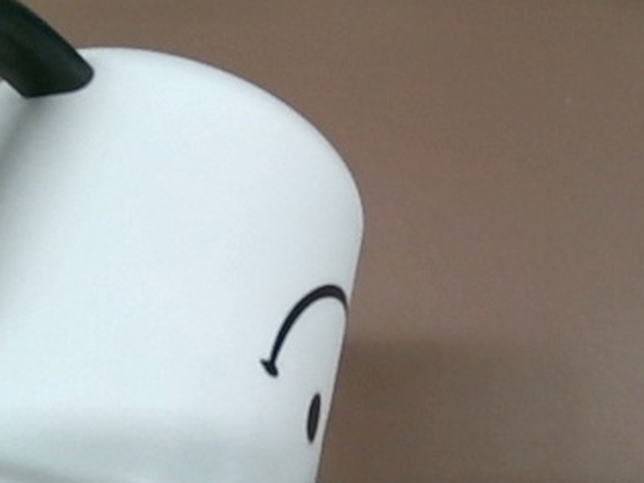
The segment joining point 331,119 and the cup at 133,316 has a length of 15 inches.
Behind point 13,196, at a greater camera distance, sits point 380,229, by 13 inches.
Between point 54,145 and point 640,426, the distance is 16 inches.
From the camera, point 640,426 is more distant than point 54,145 by 12 inches.
Of point 331,119 and the cup at 133,316, the lower depth value goes to the cup at 133,316.
From the viewpoint of this photo, point 94,119 is 5 inches away.
The z-distance from the camera to point 229,263 is 5 inches.
